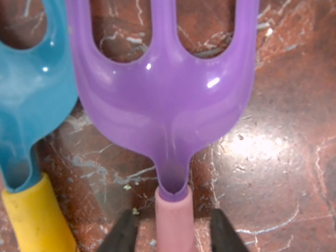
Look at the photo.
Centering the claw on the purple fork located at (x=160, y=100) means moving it 0 centimeters left and 6 centimeters up.
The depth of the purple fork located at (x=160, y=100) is 7 centimeters.
